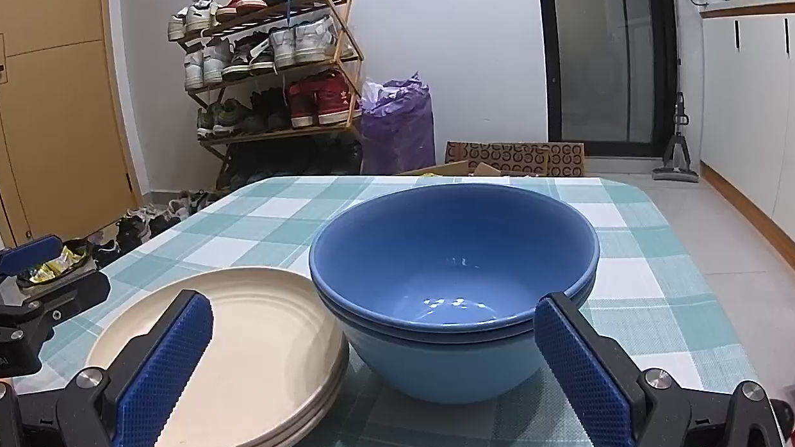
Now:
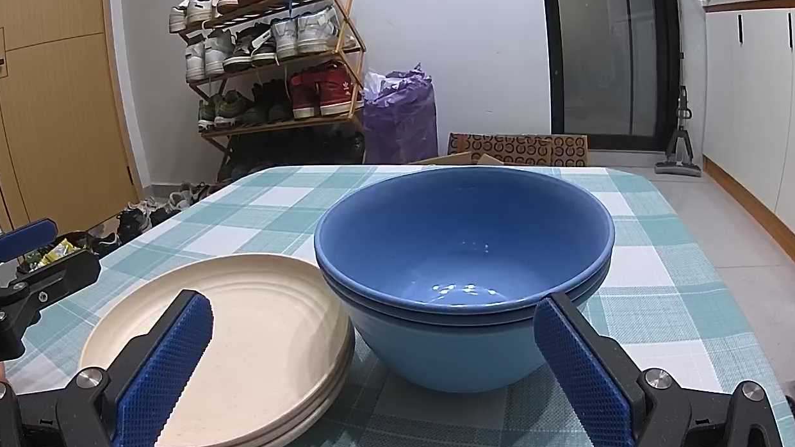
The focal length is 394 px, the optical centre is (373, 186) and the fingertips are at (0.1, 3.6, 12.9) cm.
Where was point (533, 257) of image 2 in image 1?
[522, 272]
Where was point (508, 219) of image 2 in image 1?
[500, 236]
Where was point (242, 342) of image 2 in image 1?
[241, 352]
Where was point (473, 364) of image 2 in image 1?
[462, 378]
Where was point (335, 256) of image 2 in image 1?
[329, 274]
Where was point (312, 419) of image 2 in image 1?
[307, 428]
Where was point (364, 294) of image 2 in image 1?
[356, 312]
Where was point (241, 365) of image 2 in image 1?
[240, 375]
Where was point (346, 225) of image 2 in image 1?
[340, 241]
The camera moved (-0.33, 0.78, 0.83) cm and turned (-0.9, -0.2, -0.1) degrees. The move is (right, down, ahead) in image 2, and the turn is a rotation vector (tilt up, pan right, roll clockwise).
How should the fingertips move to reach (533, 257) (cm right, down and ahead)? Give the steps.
In image 1: (522, 272)
Lens distortion: small
Corrected for the turn = (522, 272) rotated by (0.9, 0.2, 0.1) degrees = (523, 266)
Shift in x = 523 - 533 = -10 px
Pixels from centre = 523 - 373 = 150 px
Depth = (focal length * move right - pixels from centre * move ahead) / shift = (394 * (-0.33) - 150 * 0.83) / (-10) = (-130.02 - 124.5) / (-10) = -254.52 / (-10) = 25.5 cm
Right of the camera: about 11.2 cm
Down from the camera: about 5.0 cm
Offset = (right, down, depth) - fingertips = (11.2, 5.0, 25.5) - (0.1, 3.6, 12.9) = (11.1, 1.4, 12.6) cm
Between the fingers? no
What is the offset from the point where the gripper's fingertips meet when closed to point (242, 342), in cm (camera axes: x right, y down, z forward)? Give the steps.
In image 1: (241, 352)
Lens distortion: too large to triangulate
Estimated depth: about 25.3 cm
Right of the camera: about -9.3 cm
Down from the camera: about 11.1 cm
Offset = (right, down, depth) - fingertips = (-9.3, 11.1, 25.3) - (0.1, 3.6, 12.9) = (-9.4, 7.5, 12.4) cm
Between the fingers? no
